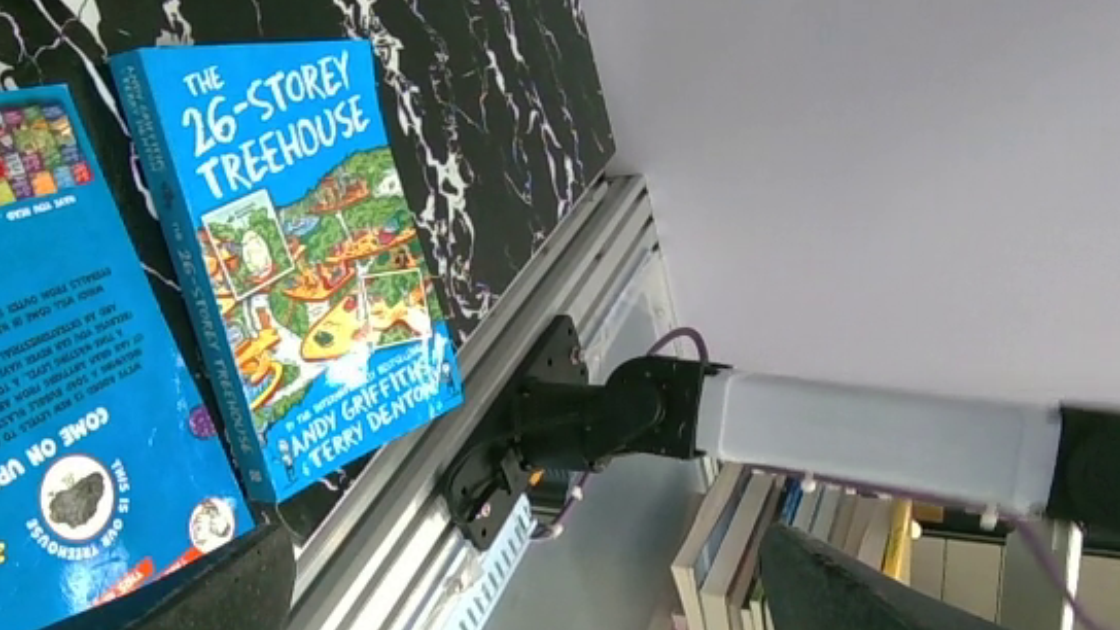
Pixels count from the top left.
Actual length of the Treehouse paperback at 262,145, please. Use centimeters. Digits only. 19.6
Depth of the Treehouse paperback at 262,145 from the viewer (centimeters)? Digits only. 35.4
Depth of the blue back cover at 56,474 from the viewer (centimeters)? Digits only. 26.7
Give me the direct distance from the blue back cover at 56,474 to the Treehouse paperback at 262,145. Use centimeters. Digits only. 17.1
